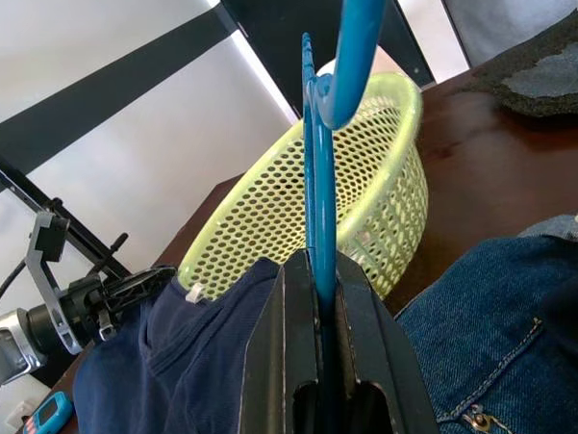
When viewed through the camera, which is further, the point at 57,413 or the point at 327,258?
the point at 57,413

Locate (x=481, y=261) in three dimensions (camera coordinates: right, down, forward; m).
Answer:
(0.109, 0.025, 0.225)

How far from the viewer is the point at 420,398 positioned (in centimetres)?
6.5

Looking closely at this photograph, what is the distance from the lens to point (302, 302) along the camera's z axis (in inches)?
3.14

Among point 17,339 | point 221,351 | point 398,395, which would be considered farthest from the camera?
point 17,339

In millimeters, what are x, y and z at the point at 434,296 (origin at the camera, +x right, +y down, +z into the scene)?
(79, 44, 217)

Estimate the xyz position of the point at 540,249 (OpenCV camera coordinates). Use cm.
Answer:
(13.7, 1.8, 21.6)

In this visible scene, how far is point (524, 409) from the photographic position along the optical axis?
16.2 cm

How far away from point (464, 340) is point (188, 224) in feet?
2.360

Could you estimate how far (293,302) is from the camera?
0.080 m

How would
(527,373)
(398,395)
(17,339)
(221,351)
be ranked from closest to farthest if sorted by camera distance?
(398,395) < (527,373) < (221,351) < (17,339)

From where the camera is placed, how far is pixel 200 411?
23.4cm

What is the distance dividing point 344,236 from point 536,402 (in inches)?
4.54

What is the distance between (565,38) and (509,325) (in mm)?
397

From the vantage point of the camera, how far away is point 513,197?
0.324 m

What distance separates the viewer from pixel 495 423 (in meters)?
0.161

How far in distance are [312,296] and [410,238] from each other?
0.214 meters

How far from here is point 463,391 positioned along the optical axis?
0.174m

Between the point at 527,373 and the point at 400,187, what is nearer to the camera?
the point at 527,373

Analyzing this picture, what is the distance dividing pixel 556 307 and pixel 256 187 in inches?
12.35

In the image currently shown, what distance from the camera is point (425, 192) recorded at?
30.0 cm

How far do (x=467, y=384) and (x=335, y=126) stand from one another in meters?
0.154
